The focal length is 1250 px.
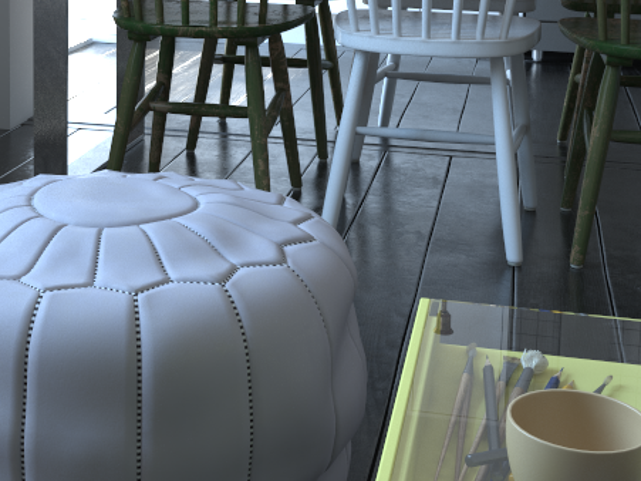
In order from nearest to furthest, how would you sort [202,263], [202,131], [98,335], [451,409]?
[98,335] < [202,263] < [202,131] < [451,409]

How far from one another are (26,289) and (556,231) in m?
1.68

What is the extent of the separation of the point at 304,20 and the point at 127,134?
0.46 meters

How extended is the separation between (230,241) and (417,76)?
2028mm

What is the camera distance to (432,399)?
30.2 feet

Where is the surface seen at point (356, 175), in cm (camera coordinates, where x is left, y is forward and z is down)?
(-9, 315, -16)

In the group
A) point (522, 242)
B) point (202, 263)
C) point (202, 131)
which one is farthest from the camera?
point (202, 131)

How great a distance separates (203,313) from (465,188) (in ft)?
6.03

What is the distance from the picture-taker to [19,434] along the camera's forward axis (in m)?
1.29

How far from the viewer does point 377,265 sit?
8.24ft

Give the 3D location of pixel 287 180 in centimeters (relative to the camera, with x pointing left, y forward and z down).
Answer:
(8, 309, -15)

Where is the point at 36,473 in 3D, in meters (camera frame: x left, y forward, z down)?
(0.29, 1.30, 0.23)

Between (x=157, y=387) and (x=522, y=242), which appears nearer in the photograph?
(x=157, y=387)

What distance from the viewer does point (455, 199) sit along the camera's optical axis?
2976 millimetres

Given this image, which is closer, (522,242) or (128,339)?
(128,339)

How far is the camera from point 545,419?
852mm

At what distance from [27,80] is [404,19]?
53.3 inches

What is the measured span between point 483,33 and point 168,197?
1.07m

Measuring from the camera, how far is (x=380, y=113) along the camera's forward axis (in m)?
3.63

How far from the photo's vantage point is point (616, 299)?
7.83 feet

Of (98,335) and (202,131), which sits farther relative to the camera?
(202,131)

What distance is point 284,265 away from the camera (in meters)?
1.41

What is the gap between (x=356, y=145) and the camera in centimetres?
326
